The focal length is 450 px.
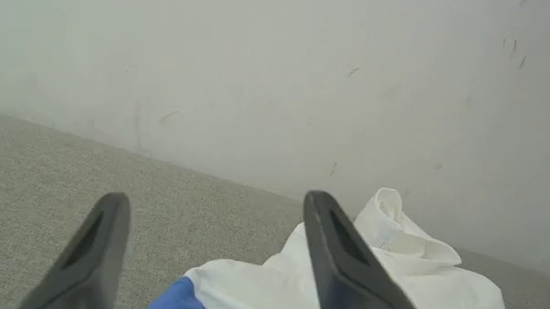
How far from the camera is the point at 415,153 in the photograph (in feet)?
1.913

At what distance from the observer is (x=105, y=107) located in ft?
1.800

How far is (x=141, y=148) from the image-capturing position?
1.883 ft

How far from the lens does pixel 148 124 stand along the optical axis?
560 millimetres

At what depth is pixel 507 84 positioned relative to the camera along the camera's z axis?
1.791 ft

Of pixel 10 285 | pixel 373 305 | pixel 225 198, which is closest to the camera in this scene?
pixel 373 305

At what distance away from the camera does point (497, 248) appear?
64.9 centimetres

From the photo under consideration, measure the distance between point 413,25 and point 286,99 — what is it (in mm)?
163

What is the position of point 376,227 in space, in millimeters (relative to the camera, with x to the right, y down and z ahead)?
(73, 53, 337)

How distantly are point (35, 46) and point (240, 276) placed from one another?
1.380 feet

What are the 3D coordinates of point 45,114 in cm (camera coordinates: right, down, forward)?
(-29.2, -5.0, 54.9)

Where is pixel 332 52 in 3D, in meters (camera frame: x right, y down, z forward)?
(0.065, -0.118, 0.525)

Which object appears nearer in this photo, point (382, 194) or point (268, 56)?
point (382, 194)

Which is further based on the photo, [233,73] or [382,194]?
[233,73]

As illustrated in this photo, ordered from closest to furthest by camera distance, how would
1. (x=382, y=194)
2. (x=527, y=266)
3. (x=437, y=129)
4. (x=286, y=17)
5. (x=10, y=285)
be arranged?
(x=10, y=285) → (x=382, y=194) → (x=286, y=17) → (x=437, y=129) → (x=527, y=266)

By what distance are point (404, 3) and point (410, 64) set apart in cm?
7.0

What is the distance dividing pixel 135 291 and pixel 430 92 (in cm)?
41.9

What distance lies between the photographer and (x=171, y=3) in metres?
0.496

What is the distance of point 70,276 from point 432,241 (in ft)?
1.080

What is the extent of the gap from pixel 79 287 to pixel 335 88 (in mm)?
493

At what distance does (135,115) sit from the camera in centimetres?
55.4

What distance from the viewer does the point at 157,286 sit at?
0.270 metres

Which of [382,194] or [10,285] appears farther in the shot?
[382,194]
